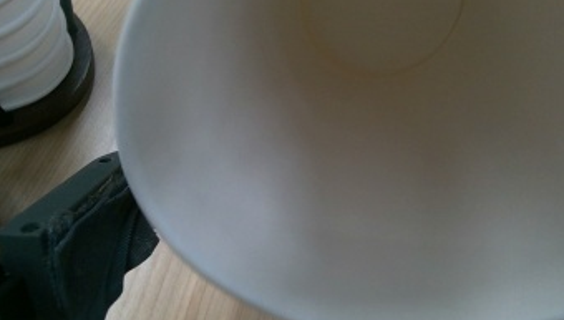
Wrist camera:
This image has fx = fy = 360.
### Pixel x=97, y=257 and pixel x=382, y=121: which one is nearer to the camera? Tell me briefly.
Comparing pixel x=97, y=257 with pixel x=382, y=121, the nearer to the camera is pixel x=97, y=257.

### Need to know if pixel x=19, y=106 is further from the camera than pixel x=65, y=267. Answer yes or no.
yes

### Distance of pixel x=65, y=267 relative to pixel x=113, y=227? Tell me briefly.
The distance of pixel x=113, y=227 from pixel x=65, y=267 is about 0.013m.

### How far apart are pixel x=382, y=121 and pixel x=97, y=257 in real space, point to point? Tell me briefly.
Pixel x=382, y=121 and pixel x=97, y=257 are 0.080m apart.

